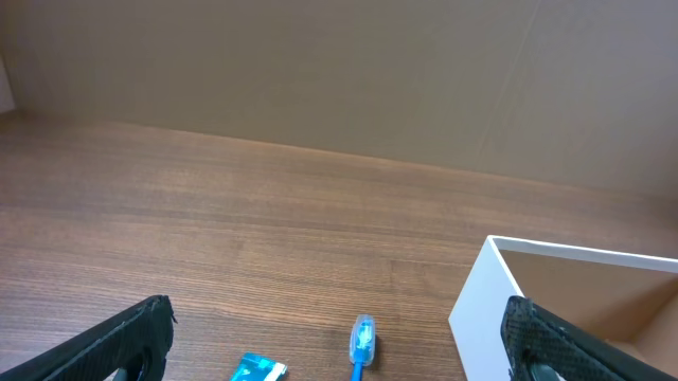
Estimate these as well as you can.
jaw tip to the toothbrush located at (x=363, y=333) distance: 7.6 in
